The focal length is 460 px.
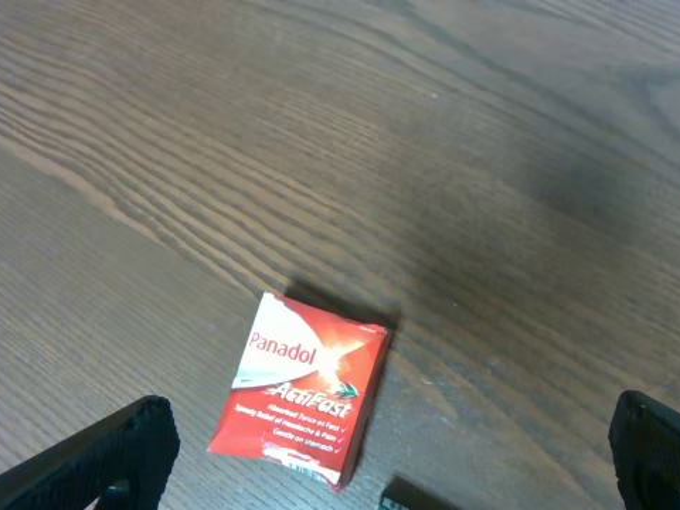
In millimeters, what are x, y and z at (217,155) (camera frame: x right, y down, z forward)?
(-84, -70, 329)

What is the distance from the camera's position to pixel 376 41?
34.0cm

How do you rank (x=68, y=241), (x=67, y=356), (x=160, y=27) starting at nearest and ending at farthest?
(x=67, y=356) < (x=68, y=241) < (x=160, y=27)

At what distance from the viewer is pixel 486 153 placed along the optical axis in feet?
0.975

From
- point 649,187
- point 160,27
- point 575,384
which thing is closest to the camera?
point 575,384

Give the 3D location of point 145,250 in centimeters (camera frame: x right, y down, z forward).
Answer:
(-12.7, -0.3, 31.4)

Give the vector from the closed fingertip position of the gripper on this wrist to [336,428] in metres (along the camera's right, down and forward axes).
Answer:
(-0.009, 0.051, 0.131)

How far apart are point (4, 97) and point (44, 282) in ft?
0.542

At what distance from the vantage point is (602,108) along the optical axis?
0.965ft

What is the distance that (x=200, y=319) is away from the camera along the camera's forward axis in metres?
0.292

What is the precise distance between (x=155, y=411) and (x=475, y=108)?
285 mm

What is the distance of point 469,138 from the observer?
303 millimetres

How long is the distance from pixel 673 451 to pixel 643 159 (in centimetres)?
26.9

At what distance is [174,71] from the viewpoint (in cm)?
36.1

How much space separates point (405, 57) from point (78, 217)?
0.838 ft

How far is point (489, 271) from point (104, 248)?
25.1 centimetres

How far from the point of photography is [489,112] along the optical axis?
30.7 cm

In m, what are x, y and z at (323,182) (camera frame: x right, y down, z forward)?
(-0.010, -0.049, 0.309)

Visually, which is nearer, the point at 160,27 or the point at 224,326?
the point at 224,326

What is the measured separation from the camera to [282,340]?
24.4 cm

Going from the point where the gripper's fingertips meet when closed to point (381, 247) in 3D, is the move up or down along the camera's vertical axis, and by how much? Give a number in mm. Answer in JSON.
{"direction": "up", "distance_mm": 39}

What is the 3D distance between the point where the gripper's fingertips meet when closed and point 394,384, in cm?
17.2

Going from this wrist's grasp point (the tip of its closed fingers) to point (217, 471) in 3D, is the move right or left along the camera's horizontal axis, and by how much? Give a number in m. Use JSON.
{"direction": "left", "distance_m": 0.076}

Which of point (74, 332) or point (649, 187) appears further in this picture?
point (74, 332)

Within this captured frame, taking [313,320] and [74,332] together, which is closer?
[313,320]

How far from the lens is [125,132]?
348mm

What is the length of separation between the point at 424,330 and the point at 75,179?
10.47 inches
